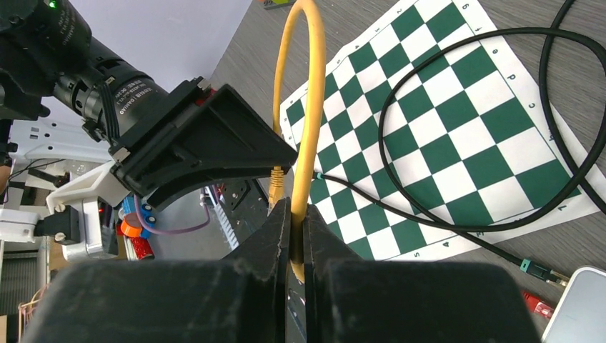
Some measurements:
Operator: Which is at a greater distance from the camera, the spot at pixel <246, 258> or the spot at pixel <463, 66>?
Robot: the spot at pixel <463, 66>
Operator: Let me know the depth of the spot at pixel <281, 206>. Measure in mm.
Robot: 132 millimeters
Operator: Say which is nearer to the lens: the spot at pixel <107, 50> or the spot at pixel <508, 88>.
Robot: the spot at pixel <107, 50>
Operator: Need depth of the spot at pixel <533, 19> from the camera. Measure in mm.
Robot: 317 millimeters
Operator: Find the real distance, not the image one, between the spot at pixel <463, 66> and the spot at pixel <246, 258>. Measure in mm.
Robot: 372 millimeters
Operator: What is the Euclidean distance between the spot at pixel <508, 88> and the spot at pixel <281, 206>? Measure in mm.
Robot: 312 millimeters
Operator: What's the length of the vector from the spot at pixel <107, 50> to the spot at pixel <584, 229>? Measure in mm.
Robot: 428 millimeters
